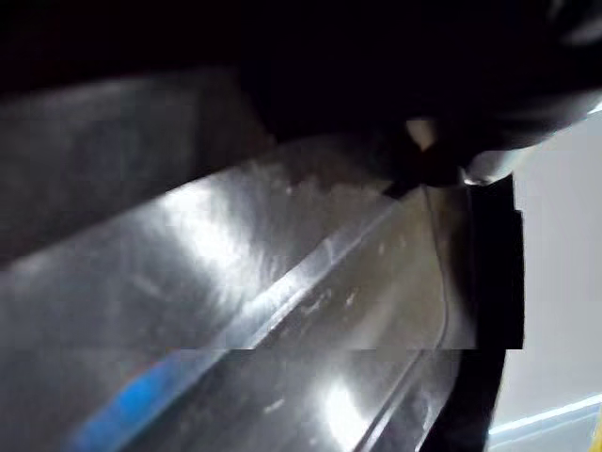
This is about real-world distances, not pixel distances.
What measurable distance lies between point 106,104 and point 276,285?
5.9cm

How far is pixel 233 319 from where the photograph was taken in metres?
0.080

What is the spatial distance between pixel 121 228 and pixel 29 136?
0.072ft

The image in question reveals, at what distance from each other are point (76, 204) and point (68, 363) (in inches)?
1.19

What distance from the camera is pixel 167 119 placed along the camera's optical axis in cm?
6.9

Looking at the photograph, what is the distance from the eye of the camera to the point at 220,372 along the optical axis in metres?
0.075

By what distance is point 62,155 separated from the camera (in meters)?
0.056

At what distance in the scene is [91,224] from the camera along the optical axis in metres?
0.060

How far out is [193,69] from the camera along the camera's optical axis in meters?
0.070

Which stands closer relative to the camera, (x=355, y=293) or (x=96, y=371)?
(x=96, y=371)

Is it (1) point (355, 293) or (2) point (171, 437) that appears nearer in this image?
(2) point (171, 437)

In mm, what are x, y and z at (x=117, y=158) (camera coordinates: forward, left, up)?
(63, 41, 18)

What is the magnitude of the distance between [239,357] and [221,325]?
0.010 metres

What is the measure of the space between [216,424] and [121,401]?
2.4 centimetres

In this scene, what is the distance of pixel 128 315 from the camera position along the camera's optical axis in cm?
6.3

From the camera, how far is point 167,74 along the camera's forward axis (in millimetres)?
68

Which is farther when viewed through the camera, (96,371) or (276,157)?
(276,157)

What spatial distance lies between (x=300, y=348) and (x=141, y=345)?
48 mm

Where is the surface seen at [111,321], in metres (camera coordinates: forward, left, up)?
(0.060, 0.040, -0.016)

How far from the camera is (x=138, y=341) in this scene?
0.208 ft

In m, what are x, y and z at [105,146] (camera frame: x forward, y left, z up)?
(0.061, 0.042, 0.020)
